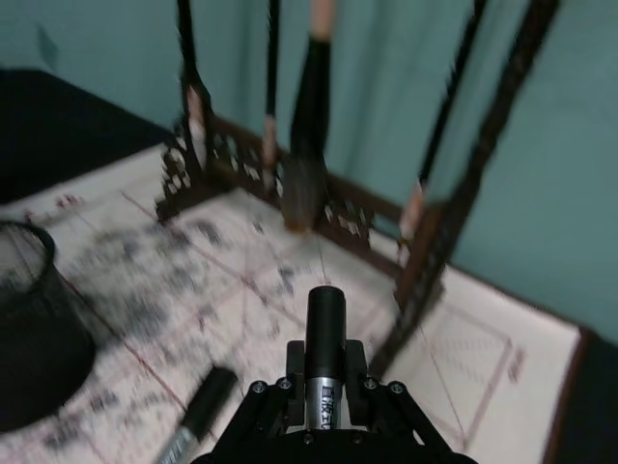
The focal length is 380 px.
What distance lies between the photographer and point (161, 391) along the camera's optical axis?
0.731 ft

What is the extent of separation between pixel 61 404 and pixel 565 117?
378 mm

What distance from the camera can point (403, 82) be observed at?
0.33 meters

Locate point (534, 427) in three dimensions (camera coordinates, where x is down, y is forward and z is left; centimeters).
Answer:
(11.4, 21.9, -13.2)

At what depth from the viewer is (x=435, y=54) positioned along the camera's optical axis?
306 mm

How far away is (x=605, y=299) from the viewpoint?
1.040ft

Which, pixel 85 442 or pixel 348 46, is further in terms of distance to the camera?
pixel 348 46

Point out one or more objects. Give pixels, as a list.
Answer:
- pen holder [24,328]
- marker [197,410]

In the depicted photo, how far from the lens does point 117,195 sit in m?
0.34

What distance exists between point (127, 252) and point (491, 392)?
0.27m

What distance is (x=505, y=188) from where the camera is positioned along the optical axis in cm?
32.2

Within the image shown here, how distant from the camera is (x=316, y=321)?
0.545ft

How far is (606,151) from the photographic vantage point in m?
0.27

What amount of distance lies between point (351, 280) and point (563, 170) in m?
0.18

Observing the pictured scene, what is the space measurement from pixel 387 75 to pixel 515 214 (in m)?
0.16

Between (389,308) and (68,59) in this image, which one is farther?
(68,59)

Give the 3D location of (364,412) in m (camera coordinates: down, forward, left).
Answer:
(0.067, 0.142, -0.022)

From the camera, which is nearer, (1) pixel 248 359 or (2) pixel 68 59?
(1) pixel 248 359
